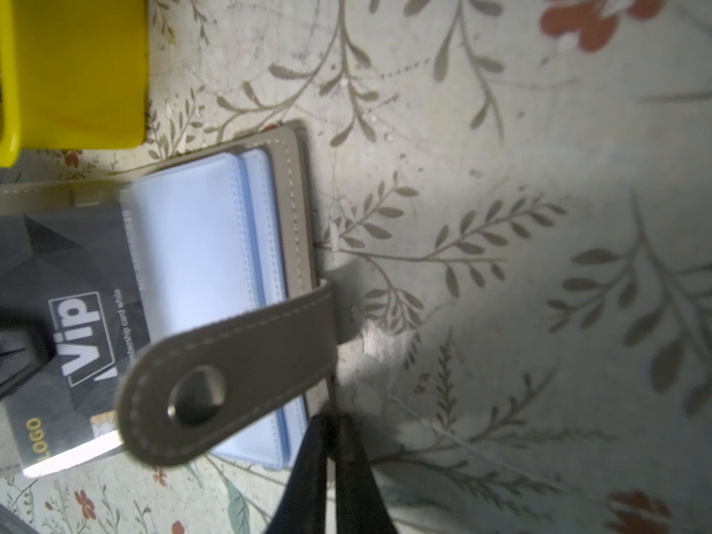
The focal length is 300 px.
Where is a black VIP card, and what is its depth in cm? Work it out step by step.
Pixel: (46, 265)
Edges: (36, 214), (87, 441)
Size in the image = √((87 − 36)² + (441 − 214)²) = 233 px
Actual size ≈ 7.8 cm
Depth = focal length × actual size ÷ size in the image = 300 × 7.8 ÷ 233 = 10.0 cm
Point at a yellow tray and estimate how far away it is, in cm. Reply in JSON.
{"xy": [73, 49], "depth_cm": 8.1}
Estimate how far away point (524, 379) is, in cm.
7.3
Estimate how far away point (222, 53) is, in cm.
9.3
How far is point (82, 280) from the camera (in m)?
0.107
